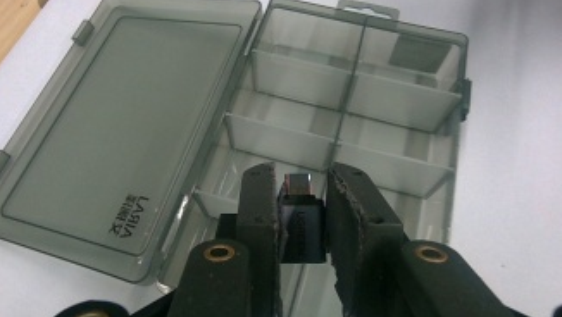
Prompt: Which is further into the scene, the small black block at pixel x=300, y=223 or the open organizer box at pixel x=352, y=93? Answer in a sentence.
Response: Of the small black block at pixel x=300, y=223 and the open organizer box at pixel x=352, y=93, the more remote from the camera is the open organizer box.

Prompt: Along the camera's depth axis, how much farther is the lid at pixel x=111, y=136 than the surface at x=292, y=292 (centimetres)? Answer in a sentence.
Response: The depth of the lid at pixel x=111, y=136 exceeds that of the surface at x=292, y=292 by 4.0 centimetres.

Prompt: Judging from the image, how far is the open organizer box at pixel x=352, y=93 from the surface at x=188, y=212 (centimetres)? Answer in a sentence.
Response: As the crow flies, the open organizer box at pixel x=352, y=93 to the surface at x=188, y=212 is 12.6 centimetres.

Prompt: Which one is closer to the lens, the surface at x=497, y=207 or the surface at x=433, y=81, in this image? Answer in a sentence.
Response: Checking the surface at x=497, y=207 against the surface at x=433, y=81, the one with less depth is the surface at x=497, y=207.

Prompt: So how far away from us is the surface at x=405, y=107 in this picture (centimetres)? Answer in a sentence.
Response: In this image, the depth of the surface at x=405, y=107 is roughly 23.9 centimetres.

